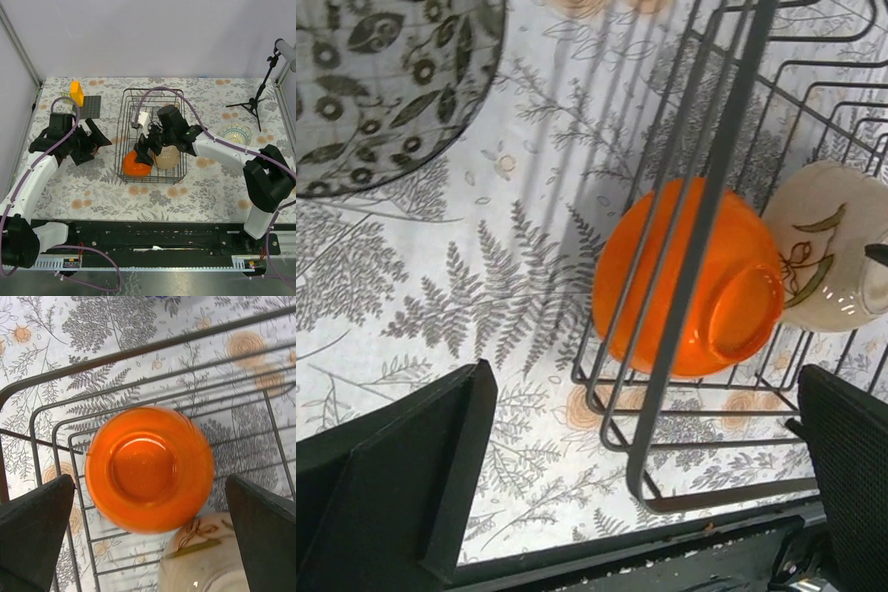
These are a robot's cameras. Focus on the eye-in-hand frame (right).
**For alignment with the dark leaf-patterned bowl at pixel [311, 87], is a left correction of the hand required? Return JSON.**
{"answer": true}

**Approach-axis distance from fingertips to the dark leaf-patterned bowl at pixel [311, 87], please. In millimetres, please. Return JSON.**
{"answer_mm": 88}

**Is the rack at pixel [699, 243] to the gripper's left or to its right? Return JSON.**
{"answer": "right"}

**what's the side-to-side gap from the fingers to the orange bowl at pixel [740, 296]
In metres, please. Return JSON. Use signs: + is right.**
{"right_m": 0.048}

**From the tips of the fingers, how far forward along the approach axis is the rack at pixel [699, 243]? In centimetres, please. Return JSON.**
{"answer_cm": 6.2}

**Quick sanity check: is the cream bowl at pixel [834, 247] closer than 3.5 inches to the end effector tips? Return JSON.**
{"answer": false}

